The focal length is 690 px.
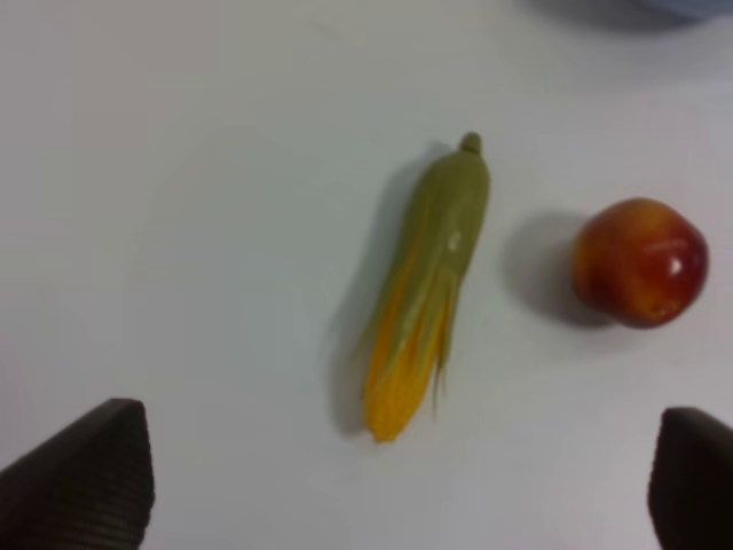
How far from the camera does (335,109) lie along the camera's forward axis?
46.3 centimetres

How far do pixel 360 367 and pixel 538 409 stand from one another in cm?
11.6

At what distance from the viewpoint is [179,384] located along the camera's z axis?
427 mm

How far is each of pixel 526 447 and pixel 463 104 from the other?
0.749ft

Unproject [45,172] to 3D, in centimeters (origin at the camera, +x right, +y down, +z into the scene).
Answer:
(-20.6, -6.7, 44.2)

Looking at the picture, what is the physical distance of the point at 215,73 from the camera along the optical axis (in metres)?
0.461

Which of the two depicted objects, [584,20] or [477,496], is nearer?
[477,496]

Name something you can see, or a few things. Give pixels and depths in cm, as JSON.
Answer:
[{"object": "white counter", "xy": [171, 172], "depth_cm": 44.7}]

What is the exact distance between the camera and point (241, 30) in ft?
1.539

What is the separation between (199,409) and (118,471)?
32.5cm

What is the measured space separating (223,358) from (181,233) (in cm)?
8.4

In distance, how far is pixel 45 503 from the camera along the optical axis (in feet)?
0.293

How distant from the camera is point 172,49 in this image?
463 mm

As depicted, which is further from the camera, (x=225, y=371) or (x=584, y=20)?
(x=584, y=20)

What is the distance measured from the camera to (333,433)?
1.407 feet

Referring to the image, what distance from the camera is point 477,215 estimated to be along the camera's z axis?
405mm

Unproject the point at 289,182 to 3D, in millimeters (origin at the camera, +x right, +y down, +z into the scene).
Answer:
(-54, -63, 453)
